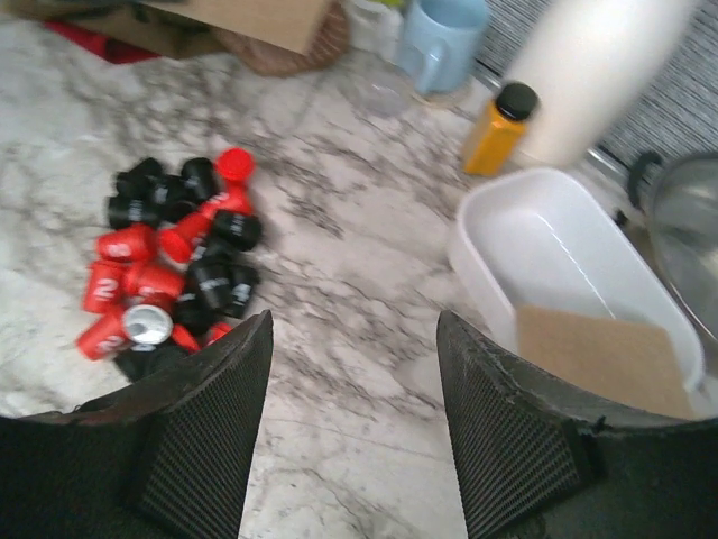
- What's the depth to the spot at (392, 200)? (in millimetres) Answer in a sentence.
- The camera's distance to the spot at (392, 200) comes out to 484 millimeters.
- Next: depth of the spot at (201, 97) minus depth of the spot at (123, 419). (in millimetres) Answer in a sentence.
- Relative to the spot at (123, 419), the spot at (201, 97) is further back by 435 millimeters.
- Farther one, the spot at (497, 143) or the spot at (125, 191)? Answer in a sentence.
- Comparing the spot at (125, 191) and the spot at (497, 143), the more distant object is the spot at (497, 143).
- Find out if the spot at (81, 183) is farther than 300 millimeters from the camera
- yes
- Say the depth of the spot at (139, 211). (in millimetres) Answer in a sentence.
- From the viewpoint of this photo, the spot at (139, 211) is 398 millimeters away.
- Can you measure the spot at (497, 143) to the spot at (139, 211)? (in millimetres) Answer in a sentence.
- As the crow flies, the spot at (497, 143) to the spot at (139, 211) is 362 millimeters.
- need distance the spot at (392, 200) to the spot at (125, 191)
(in millimetres) Answer in a sentence.
- A string stretched from the spot at (392, 200) to the spot at (125, 191) would measure 264 millimeters.
